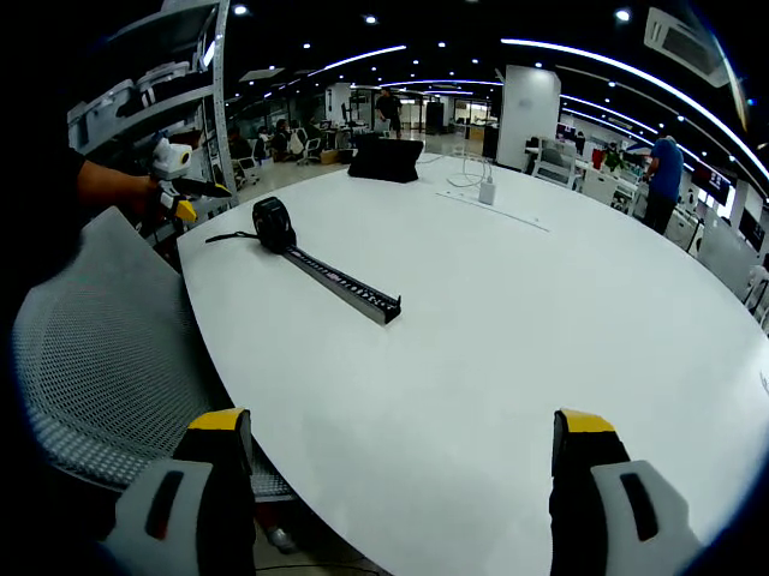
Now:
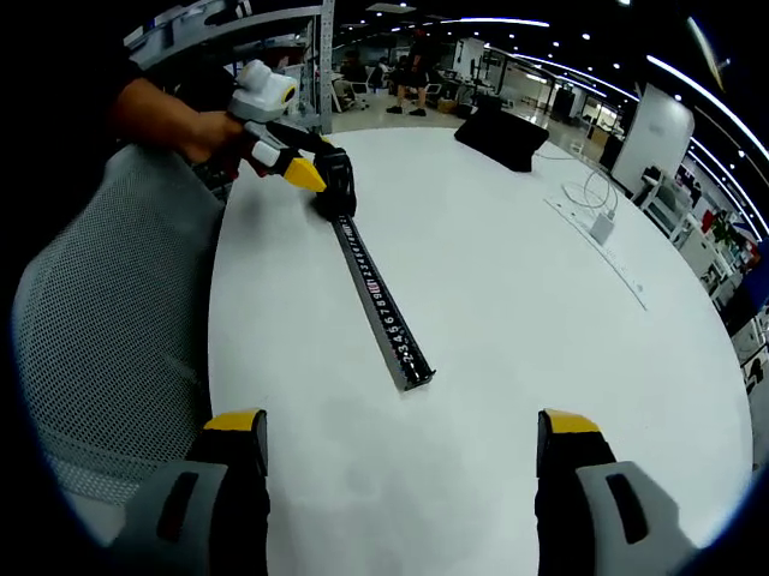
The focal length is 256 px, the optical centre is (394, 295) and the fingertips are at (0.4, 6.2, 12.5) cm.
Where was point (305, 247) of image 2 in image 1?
[267, 276]
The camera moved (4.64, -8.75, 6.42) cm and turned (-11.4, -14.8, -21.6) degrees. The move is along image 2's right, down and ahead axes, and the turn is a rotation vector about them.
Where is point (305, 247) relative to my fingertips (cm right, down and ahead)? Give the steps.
Same point in image 1: (267, 276)
Lens distortion: too large to triangulate
Estimated depth ≈ 28.9 cm
Right of the camera ≈ -10.6 cm
Down from the camera ≈ -5.7 cm
From the fingertips = (right, down, depth) - fingertips = (-10.6, -5.7, 28.9) - (0.4, 6.2, 12.5) = (-11.0, -11.9, 16.4) cm
Between the fingers? no
